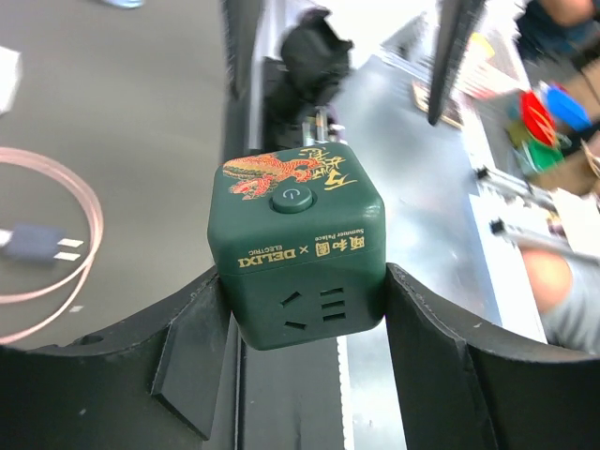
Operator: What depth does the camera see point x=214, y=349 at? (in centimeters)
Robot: 11.9
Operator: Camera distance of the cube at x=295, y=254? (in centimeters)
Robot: 11.3
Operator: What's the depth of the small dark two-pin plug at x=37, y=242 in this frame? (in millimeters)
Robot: 295
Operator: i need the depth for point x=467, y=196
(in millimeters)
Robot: 721
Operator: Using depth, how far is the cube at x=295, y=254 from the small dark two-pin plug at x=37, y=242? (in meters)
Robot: 0.281
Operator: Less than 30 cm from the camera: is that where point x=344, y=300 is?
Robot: yes
